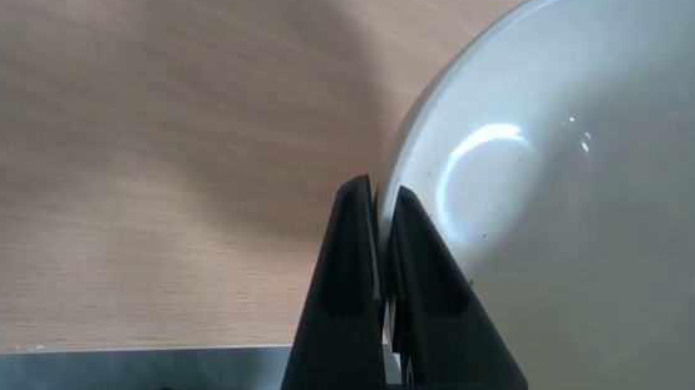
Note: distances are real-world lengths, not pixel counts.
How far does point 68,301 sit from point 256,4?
155mm

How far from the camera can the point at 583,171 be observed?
0.529 ft

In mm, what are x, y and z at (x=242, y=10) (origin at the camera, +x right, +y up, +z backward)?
(-50, 88, -198)

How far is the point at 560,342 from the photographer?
0.153 meters

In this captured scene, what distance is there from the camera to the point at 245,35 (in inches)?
7.72

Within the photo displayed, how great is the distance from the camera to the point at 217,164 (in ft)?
0.567

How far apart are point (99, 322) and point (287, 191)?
0.090 meters

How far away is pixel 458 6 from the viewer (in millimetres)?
317

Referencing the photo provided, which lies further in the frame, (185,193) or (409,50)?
(409,50)

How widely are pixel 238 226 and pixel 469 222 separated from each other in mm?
94

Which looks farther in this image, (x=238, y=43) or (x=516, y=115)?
(x=238, y=43)

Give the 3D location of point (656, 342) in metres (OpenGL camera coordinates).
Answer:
(0.112, -0.054, -0.145)

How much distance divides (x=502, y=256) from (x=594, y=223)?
38 mm

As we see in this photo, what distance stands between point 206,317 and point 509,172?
0.429 ft

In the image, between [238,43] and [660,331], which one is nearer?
[660,331]

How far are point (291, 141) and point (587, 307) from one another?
0.145m

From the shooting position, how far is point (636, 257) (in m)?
0.156

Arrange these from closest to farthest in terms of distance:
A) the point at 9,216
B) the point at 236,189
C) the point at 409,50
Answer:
1. the point at 9,216
2. the point at 236,189
3. the point at 409,50

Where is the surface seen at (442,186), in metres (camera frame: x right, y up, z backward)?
(0.036, 0.003, -0.154)

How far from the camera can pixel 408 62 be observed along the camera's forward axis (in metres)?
0.264

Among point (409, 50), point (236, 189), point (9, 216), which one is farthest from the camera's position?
point (409, 50)

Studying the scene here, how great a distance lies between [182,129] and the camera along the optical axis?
16.7 centimetres

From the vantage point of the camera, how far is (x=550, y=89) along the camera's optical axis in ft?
0.476
